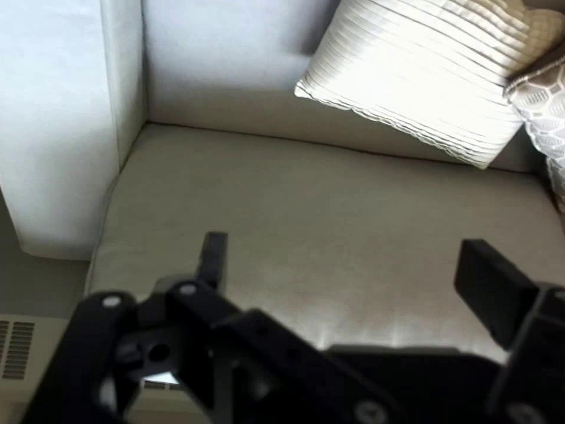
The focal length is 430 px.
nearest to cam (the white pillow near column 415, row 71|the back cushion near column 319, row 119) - The white pillow.
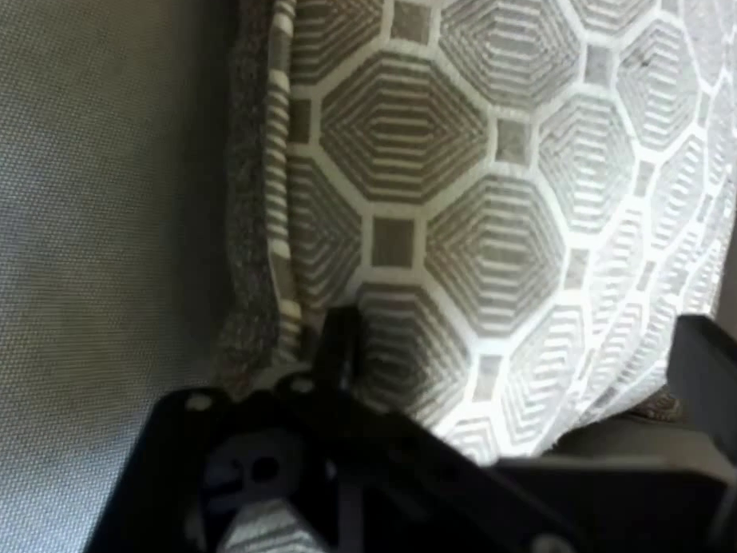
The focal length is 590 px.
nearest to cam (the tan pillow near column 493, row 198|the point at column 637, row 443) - The tan pillow near column 493, row 198.
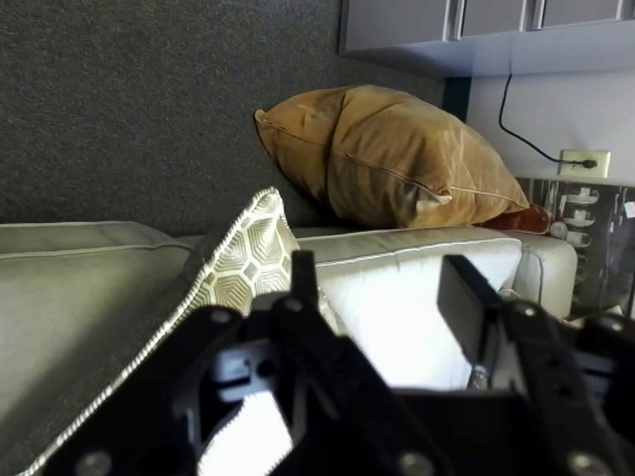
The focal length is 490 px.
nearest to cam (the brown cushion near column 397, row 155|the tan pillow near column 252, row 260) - The tan pillow.
